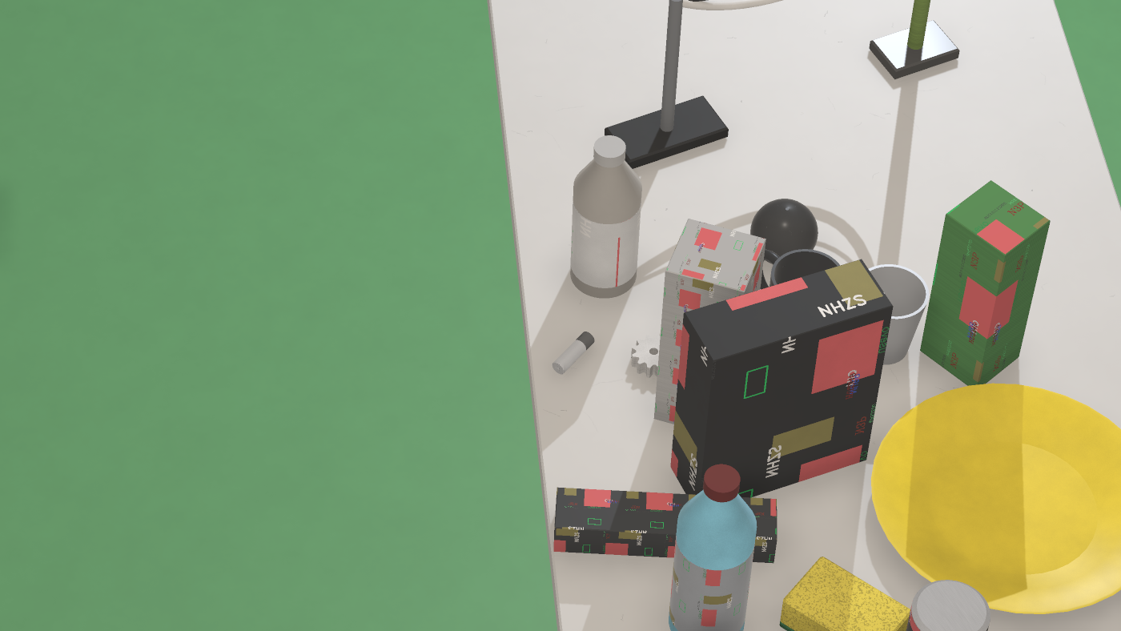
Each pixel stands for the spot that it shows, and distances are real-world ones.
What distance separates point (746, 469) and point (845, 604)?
164 millimetres

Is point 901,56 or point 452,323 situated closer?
point 901,56

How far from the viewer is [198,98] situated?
4.056m

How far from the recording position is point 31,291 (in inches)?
149.07

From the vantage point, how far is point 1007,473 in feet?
8.094

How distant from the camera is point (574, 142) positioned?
2.750 metres

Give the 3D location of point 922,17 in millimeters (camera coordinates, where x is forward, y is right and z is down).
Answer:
(2799, 380, -314)

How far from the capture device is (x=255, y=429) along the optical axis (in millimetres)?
3627

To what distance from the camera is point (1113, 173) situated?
13.100 ft

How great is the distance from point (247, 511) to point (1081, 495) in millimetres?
1408

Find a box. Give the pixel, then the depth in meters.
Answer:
(640, 523), 2.379 meters

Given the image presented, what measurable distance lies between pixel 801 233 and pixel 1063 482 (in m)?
0.355

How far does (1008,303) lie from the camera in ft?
8.096

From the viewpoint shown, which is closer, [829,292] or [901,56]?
[829,292]

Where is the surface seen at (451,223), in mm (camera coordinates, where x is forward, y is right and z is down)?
(3893, -160, -134)

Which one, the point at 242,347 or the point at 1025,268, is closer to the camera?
the point at 1025,268

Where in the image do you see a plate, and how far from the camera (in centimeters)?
(1006, 496), 245.0 centimeters

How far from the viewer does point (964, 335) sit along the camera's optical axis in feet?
8.211

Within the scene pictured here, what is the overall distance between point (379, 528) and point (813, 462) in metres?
1.184
